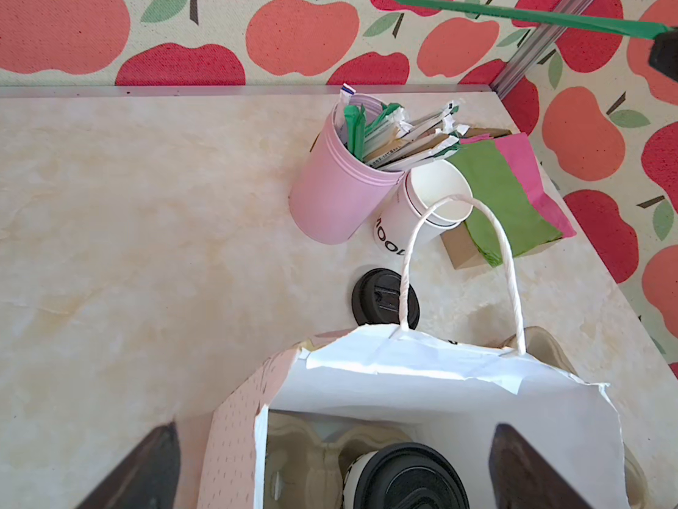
Depth reading at the open paper bag near column 422, row 384 in m? A rough figure will do. Return JSON. Answer: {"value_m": 0.30}
How far into the scene is pixel column 607, row 357, counting from the camera in m? A rough figure will do. Return JSON. Answer: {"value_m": 0.67}
How far does pixel column 60, row 387 lie from the point of view of this shot in m? A rough figure will do. Return JSON. Answer: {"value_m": 0.38}
Can you tell how far pixel column 521, row 38 is from the camera in m? A rough figure will do. Return JSON. Answer: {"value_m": 0.83}
How big is the depth gap between pixel column 484, row 26 and pixel column 316, row 269 in m? A rough figure will do. Return JSON. Answer: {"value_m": 0.22}
Taking 1.2 m as the threshold, is pixel column 116, row 146 beyond it from the camera? Return JSON. Answer: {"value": false}
How far off is pixel column 275, row 141 from whoever took this picture in m? A rough figure will do. Return JSON. Answer: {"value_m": 0.59}
